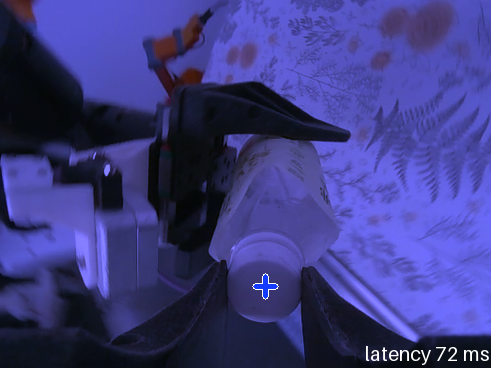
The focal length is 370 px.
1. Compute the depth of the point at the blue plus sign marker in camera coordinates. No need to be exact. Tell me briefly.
Estimated at 6 inches.
